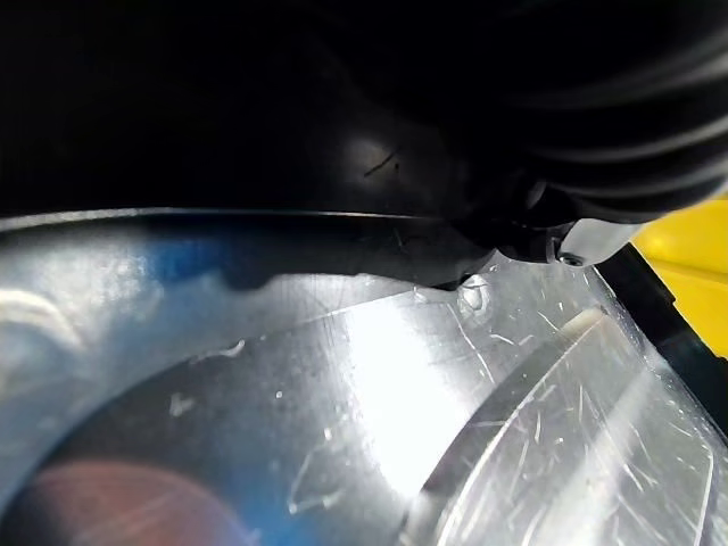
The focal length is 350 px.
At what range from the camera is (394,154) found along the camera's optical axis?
0.423ft

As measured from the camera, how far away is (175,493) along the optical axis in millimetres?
68

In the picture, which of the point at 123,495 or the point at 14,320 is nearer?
the point at 123,495

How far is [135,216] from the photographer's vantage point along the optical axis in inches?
3.10

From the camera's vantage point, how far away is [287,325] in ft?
0.356

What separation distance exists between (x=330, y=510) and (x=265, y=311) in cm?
5.8

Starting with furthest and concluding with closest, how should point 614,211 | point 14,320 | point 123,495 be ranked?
point 614,211
point 14,320
point 123,495

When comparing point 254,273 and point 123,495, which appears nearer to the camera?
point 123,495

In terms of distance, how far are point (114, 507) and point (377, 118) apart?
0.392 feet

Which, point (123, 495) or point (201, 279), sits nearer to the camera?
point (123, 495)

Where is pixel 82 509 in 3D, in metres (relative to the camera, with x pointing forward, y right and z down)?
(0.064, -0.053, 0.039)

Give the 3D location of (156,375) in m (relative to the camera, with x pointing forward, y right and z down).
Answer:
(0.096, -0.058, 0.022)

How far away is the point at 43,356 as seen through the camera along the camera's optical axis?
0.085 meters

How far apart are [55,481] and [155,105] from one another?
0.080m

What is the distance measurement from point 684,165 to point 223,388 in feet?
0.464

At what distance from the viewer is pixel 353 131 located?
0.114 metres

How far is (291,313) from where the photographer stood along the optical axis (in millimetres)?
117

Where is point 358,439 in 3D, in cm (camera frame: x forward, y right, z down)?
(9.2, -0.3, 3.8)

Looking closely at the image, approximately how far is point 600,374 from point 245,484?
0.518ft

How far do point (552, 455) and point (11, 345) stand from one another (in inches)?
6.23

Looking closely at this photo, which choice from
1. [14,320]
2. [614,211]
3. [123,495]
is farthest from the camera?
[614,211]

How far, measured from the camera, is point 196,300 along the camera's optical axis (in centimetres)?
10.3

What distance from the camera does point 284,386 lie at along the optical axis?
94mm
